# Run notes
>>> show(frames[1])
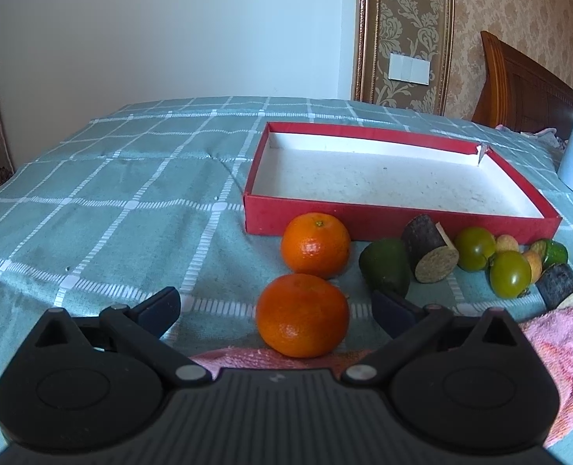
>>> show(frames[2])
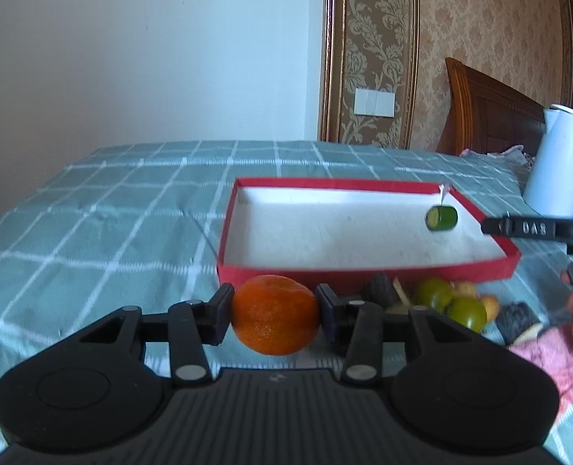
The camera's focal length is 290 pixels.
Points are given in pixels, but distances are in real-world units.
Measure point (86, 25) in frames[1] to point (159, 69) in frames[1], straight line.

As the crow flies, point (86, 25) in frames[1] to point (159, 69) in frames[1] is 0.305 meters.

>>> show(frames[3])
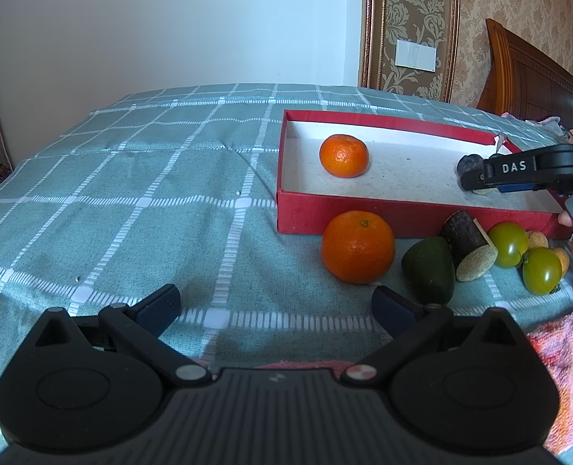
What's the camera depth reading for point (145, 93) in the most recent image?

Point (145, 93) in the most recent image is at a depth of 0.575 meters.

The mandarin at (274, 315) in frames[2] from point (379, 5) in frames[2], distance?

A straight line from the mandarin at (274, 315) in frames[2] to point (379, 5) in frames[2] would be 1.042 meters long.

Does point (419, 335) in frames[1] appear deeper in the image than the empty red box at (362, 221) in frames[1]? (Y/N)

N

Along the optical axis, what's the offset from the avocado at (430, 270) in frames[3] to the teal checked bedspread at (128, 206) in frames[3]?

Taking the avocado at (430, 270) in frames[3] as the reference, the teal checked bedspread at (128, 206) in frames[3] is farther away by 0.075 meters.

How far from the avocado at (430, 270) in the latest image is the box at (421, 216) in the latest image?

The distance of the box at (421, 216) in the latest image from the avocado at (430, 270) in the latest image is about 0.048 meters.

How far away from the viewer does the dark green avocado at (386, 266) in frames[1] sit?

Relative to the camera, the dark green avocado at (386, 266) in frames[1] sits at a depth of 0.161 meters.

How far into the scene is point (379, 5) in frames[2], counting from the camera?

Point (379, 5) in frames[2] is at a depth of 0.719 meters.

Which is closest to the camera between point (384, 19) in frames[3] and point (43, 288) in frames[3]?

Of point (384, 19) in frames[3] and point (43, 288) in frames[3], the lower depth value goes to point (43, 288) in frames[3].

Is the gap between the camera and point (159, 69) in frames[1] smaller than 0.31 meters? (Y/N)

N

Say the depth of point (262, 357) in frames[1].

Seen from the camera, point (262, 357) in frames[1] lies at a depth of 0.123 meters.

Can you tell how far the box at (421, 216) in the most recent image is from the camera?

The box at (421, 216) in the most recent image has a depth from the camera of 0.181 meters.

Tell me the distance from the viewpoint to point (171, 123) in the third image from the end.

The estimated depth of point (171, 123) in the third image from the end from the camera is 0.456 meters.

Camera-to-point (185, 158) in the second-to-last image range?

From the lens, point (185, 158) in the second-to-last image is about 0.533 meters away.

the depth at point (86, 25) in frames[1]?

The distance from the camera to point (86, 25) in frames[1] is 0.545 meters.

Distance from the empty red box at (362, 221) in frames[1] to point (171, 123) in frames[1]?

The straight-line distance between point (171, 123) in frames[1] and the empty red box at (362, 221) in frames[1] is 0.405 meters.

